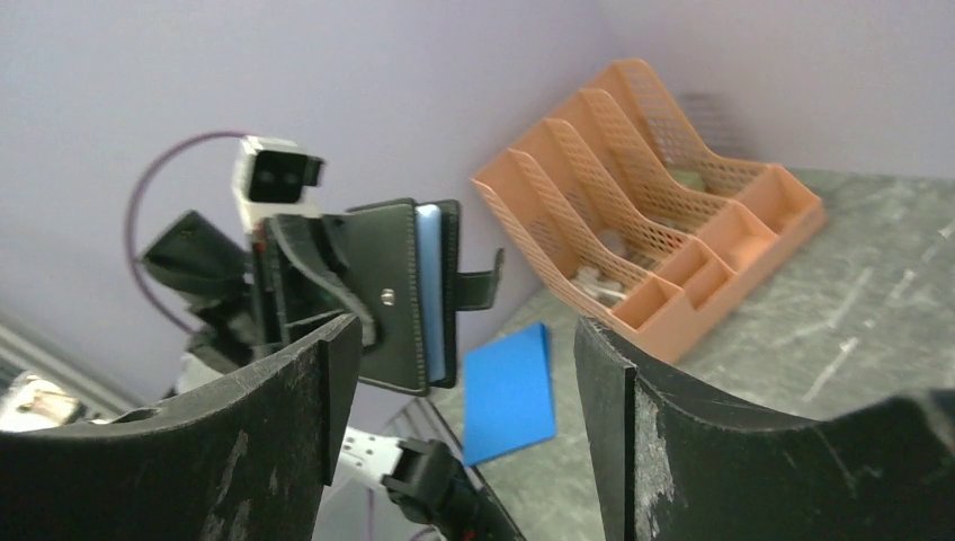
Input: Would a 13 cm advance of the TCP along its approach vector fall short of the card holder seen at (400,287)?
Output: No.
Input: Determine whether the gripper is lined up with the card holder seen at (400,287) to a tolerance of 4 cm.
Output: No.
